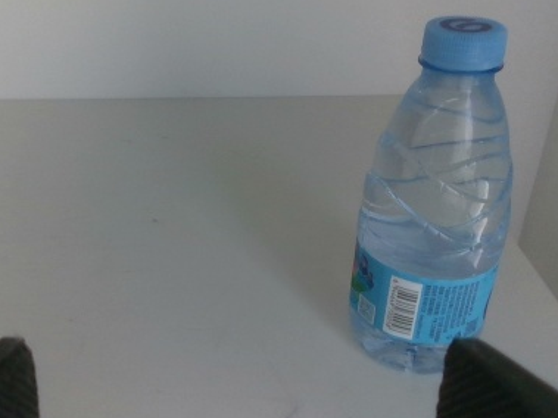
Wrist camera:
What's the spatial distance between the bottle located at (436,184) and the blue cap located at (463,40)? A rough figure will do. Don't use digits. Six centimetres
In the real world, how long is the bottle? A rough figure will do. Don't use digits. Sixteen centimetres
